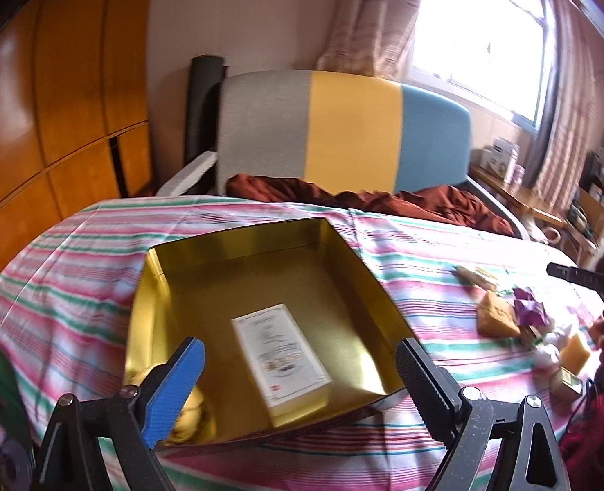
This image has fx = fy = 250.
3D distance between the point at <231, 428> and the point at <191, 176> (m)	0.767
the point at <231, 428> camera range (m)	0.179
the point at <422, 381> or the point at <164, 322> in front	point at <422, 381>
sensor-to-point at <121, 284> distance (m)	0.318
